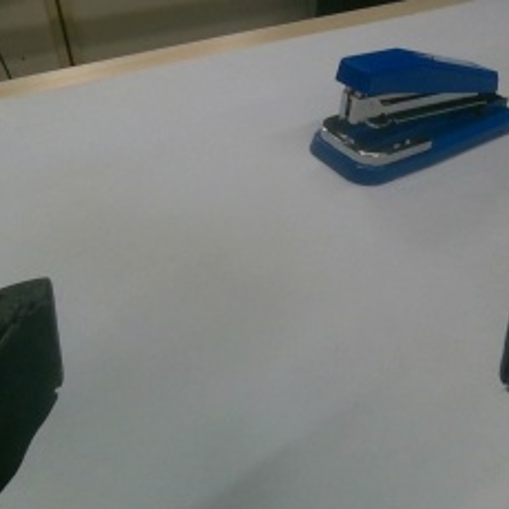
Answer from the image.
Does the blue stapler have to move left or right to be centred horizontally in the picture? left
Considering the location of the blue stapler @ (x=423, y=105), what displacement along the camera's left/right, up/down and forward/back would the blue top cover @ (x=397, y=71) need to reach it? right by 26mm, down by 7mm, forward by 30mm
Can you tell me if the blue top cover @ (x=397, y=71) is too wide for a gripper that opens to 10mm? yes
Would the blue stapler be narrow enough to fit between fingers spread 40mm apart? no
